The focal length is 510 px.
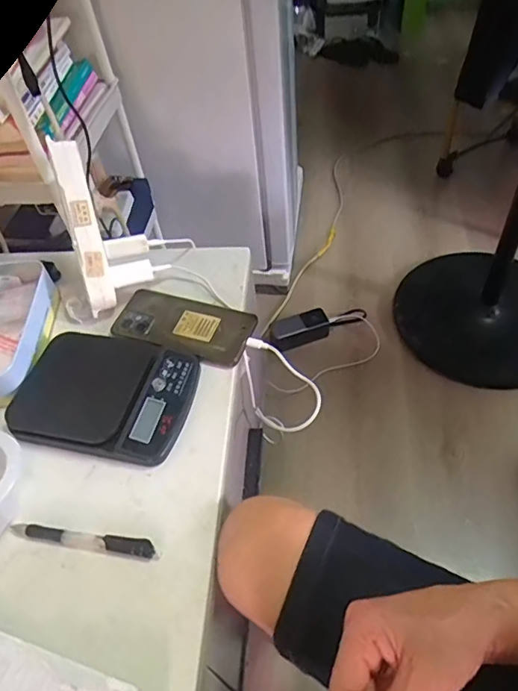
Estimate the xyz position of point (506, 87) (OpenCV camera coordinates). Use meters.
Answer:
(0.639, -0.666, 1.309)

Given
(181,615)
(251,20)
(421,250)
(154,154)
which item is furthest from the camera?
(421,250)

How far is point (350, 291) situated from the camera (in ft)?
4.080

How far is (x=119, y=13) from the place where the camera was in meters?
0.872

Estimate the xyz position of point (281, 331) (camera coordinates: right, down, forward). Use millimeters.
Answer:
(50, -31, 1142)

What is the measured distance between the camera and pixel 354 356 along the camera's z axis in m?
1.168

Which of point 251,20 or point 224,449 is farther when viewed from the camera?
point 251,20

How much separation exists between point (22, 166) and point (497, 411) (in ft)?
2.968

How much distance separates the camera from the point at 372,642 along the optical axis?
312 millimetres

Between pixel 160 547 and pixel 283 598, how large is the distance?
0.118 metres

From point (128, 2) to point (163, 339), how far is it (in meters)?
0.642

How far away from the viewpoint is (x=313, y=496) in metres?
0.938

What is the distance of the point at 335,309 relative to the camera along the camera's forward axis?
1259 millimetres

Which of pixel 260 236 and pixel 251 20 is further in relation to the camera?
pixel 260 236

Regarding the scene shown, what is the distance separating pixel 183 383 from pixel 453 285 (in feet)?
2.702

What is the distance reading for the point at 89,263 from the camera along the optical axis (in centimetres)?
59.3

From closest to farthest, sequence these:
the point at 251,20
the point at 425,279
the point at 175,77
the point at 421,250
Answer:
the point at 251,20 < the point at 175,77 < the point at 425,279 < the point at 421,250

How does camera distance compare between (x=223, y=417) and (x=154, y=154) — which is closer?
(x=223, y=417)

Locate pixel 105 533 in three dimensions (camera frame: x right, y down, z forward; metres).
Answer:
(-0.138, 0.170, 0.456)

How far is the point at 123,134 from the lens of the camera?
2.986 feet

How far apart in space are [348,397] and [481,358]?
1.163 feet

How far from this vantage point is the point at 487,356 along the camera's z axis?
3.696 feet

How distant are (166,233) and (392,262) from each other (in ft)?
1.958
